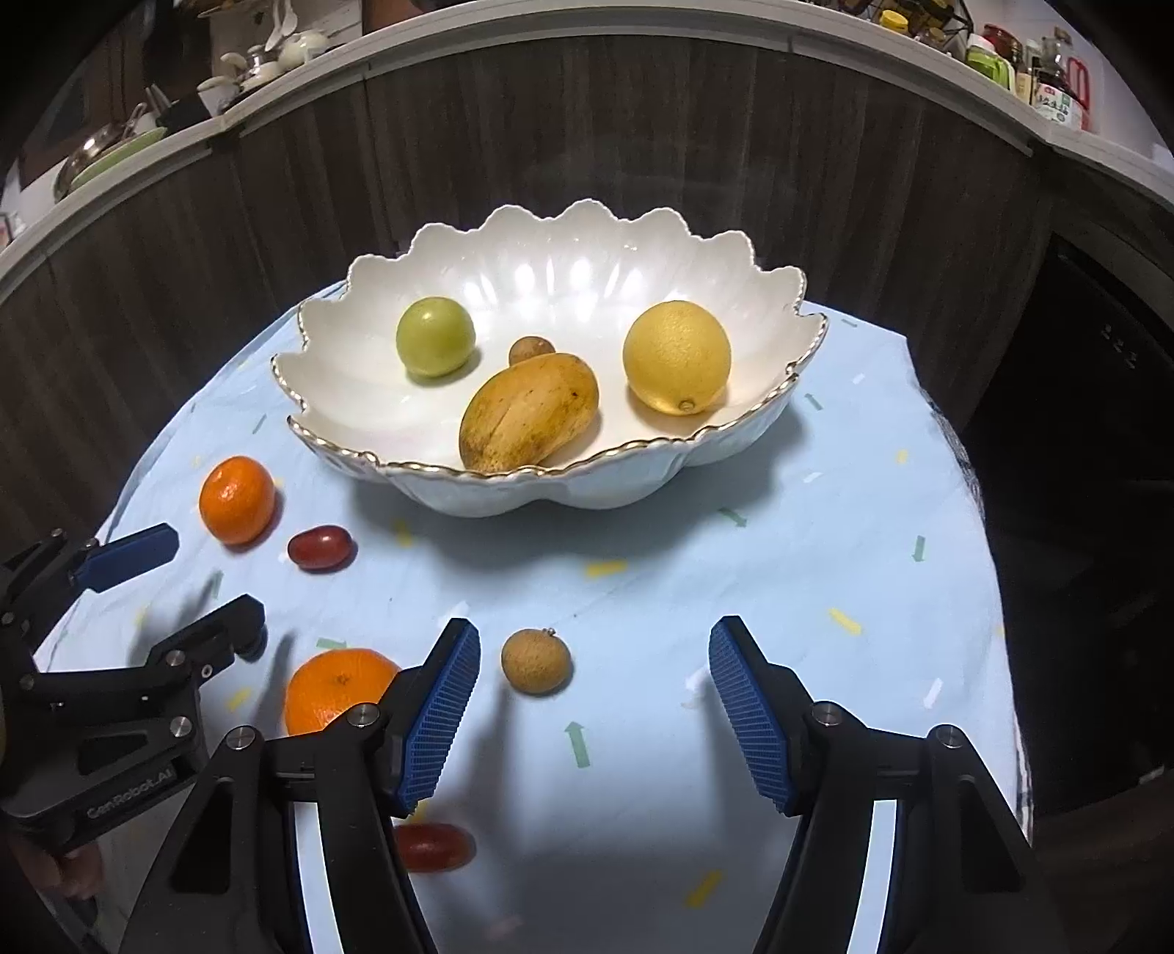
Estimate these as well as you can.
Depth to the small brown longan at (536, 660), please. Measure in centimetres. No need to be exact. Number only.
14

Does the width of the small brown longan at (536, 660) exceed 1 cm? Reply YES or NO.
YES

